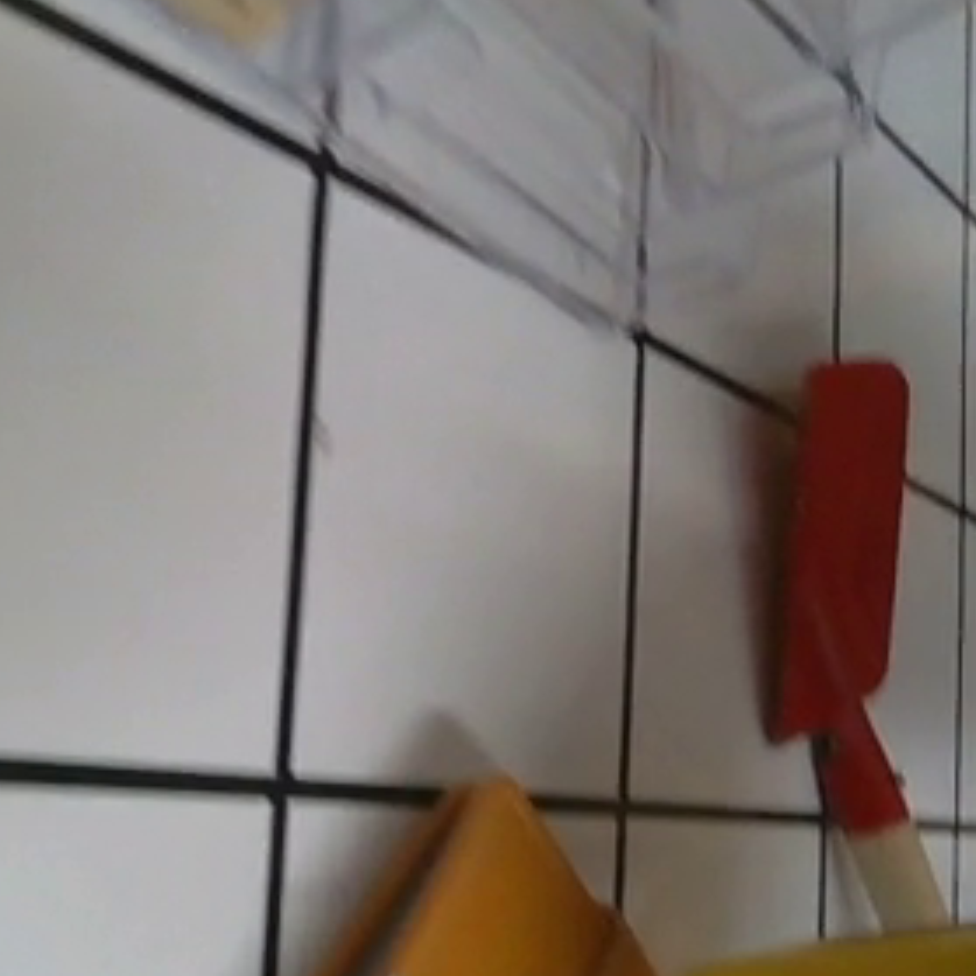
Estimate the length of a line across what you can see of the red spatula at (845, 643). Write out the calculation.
True span ≈ 12.9 cm
Edges: (825, 366), (863, 879)
Span in pixels = √((863 − 825)² + (879 − 366)²) = 514 px
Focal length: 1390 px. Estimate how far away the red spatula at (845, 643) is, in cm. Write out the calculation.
Distance from the camera = focal length × true span / span in pixels = 1390 × 12.9 / 514 = 34.9 cm
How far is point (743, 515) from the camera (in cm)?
32.8
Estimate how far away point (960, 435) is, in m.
0.441
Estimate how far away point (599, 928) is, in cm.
24.3
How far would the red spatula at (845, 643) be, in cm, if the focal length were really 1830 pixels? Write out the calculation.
Distance from the camera = focal length × true span / span in pixels = 1830 × 12.9 / 514 = 45.9 cm
